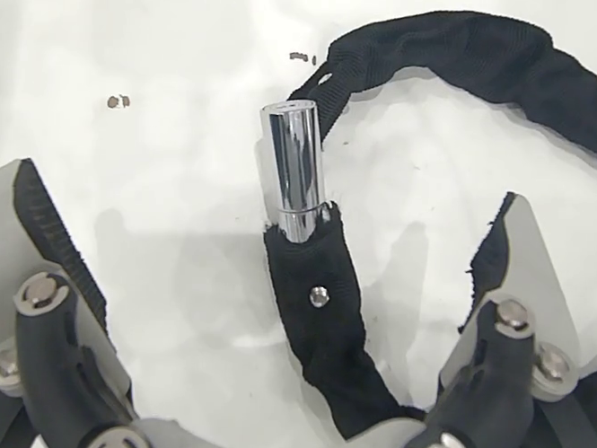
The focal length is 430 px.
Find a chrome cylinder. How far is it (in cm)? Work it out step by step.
Pixel: (293, 144)
Endpoints: (287, 101), (298, 242)
Apparent span = √((298 - 287)² + (242 - 101)²) = 141 px
Physical span ≈ 4.8 cm
Distance = focal length · physical span / apparent span = 430 · 4.8 / 141 = 14.6 cm
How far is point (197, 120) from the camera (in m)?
0.180
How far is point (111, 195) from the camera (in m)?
0.171
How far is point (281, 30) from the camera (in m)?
0.191
